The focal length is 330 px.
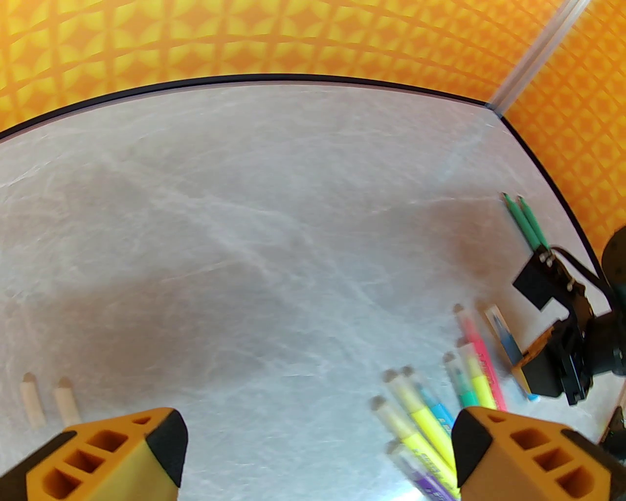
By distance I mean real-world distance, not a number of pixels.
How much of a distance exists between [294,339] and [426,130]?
15.42 inches

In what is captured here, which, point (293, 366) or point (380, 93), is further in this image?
point (380, 93)

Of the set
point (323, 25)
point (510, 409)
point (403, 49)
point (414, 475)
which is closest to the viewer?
point (414, 475)

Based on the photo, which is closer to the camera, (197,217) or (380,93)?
(197,217)

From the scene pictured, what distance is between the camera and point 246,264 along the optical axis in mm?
274

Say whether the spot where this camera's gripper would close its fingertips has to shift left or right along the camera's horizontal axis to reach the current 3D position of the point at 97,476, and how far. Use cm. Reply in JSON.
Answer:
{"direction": "left", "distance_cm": 4.1}

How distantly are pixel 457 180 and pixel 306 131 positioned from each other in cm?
22.3

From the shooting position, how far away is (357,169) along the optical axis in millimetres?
369

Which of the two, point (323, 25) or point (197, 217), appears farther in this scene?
point (323, 25)

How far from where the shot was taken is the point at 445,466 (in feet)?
0.727

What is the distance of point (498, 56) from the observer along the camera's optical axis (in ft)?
1.709

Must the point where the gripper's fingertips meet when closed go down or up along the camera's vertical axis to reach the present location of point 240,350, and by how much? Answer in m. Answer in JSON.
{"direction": "down", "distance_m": 0.020}

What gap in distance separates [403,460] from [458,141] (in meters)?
0.481

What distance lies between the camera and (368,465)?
22.2cm

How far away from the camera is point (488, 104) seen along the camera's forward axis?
26.56 inches

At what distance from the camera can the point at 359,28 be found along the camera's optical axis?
1.311ft

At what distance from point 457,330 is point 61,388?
363 mm

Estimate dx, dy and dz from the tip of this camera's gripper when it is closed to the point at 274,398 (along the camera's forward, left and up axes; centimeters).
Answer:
(13.8, 2.3, -5.4)

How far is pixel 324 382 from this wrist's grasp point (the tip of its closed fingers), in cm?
16.3

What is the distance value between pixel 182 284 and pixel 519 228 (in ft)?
1.527

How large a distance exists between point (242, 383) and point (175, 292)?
8.8 cm

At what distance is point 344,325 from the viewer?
0.274m

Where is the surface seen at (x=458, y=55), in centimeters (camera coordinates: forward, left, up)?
(50.1, -29.4, 41.6)

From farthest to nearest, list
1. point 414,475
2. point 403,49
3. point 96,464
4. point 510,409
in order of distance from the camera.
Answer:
point 403,49 > point 510,409 > point 414,475 > point 96,464

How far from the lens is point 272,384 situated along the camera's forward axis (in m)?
0.235

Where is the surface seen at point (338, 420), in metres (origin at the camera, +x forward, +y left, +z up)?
(0.234, -0.021, -0.122)

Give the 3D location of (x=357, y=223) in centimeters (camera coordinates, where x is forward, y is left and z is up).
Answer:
(33.0, -4.6, 4.0)
